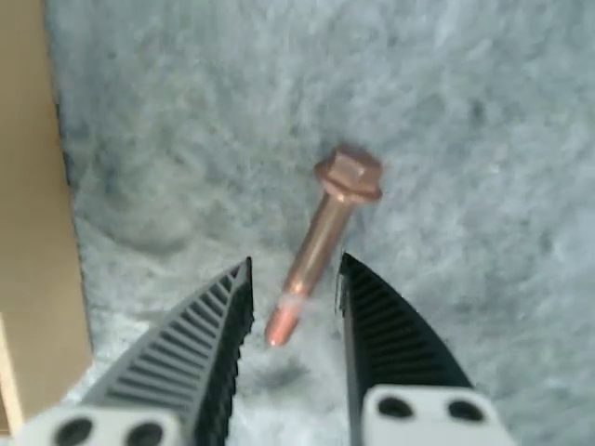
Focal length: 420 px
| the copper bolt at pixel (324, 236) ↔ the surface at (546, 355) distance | 8.9 centimetres. |
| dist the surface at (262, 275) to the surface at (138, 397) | 7.1 centimetres. |
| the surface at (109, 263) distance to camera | 15.2 centimetres. |
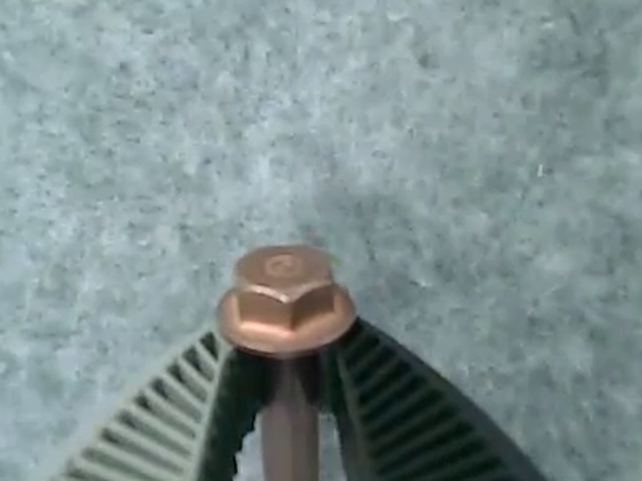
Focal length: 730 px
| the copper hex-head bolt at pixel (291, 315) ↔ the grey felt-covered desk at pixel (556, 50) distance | 8.9 centimetres. |
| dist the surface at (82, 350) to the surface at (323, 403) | 6.5 centimetres. |
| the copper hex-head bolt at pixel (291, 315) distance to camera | 11.0 centimetres. |
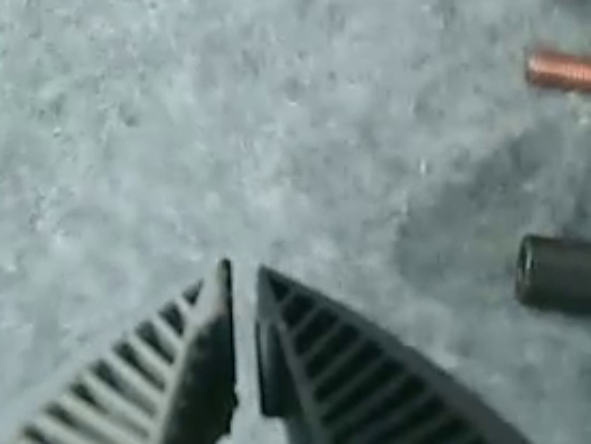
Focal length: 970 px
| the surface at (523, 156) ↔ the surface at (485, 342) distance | 4.5 centimetres. |
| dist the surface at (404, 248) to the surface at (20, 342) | 9.4 centimetres. |
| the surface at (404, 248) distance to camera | 22.9 centimetres. |
